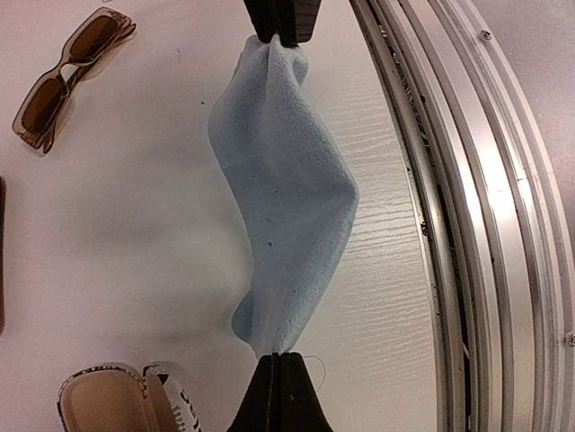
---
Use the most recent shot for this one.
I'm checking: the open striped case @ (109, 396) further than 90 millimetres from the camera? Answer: yes
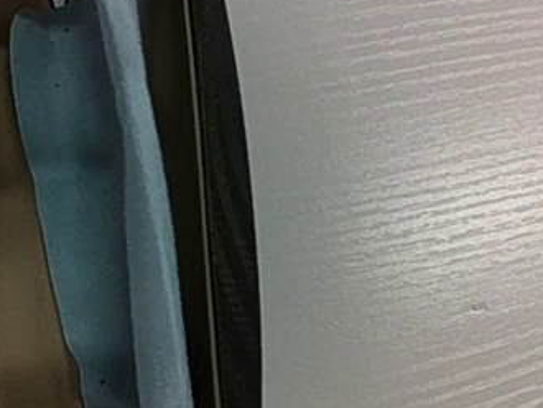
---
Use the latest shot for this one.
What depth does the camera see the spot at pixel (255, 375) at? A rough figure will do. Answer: 106 millimetres
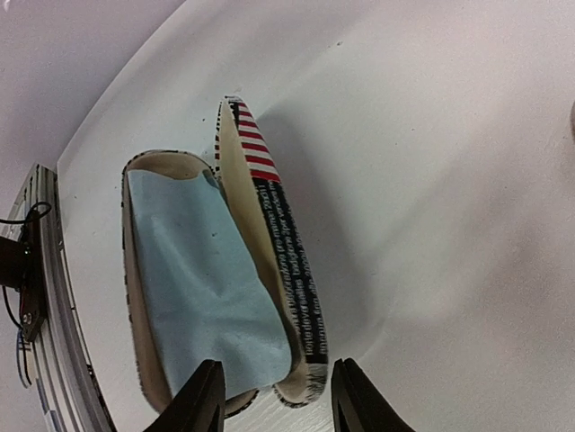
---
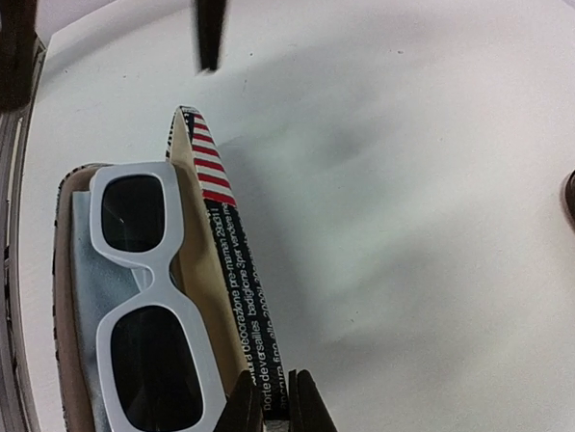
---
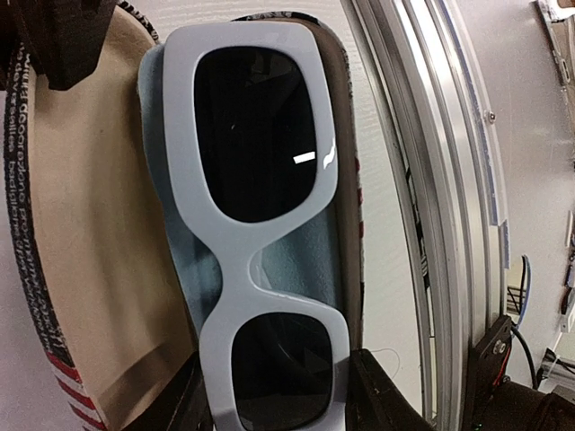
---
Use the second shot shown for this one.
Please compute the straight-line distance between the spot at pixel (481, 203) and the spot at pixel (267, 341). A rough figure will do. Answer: 70 millimetres
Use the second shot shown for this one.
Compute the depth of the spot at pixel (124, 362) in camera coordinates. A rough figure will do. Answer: 130 millimetres
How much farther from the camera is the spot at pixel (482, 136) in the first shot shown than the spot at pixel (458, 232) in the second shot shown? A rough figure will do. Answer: 24 millimetres
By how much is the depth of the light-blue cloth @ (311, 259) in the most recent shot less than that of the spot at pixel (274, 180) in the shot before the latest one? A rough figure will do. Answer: 105 millimetres
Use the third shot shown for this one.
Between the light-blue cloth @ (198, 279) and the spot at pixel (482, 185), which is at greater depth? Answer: the light-blue cloth @ (198, 279)
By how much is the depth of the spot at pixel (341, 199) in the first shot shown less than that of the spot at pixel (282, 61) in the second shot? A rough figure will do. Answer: 56 millimetres
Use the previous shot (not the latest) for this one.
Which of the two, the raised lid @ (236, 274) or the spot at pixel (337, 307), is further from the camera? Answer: the spot at pixel (337, 307)
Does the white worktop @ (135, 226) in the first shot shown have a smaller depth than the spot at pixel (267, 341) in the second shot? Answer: no
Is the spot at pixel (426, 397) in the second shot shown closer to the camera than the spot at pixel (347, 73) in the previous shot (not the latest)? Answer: yes
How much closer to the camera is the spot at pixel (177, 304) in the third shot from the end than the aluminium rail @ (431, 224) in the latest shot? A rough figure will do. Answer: 36 millimetres
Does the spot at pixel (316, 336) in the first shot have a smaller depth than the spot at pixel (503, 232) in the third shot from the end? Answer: no
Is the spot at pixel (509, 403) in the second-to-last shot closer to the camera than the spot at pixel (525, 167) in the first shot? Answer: yes
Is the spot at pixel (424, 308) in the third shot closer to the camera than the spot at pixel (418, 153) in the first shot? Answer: yes
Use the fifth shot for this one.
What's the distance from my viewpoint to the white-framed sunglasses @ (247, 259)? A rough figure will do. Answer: 77 millimetres
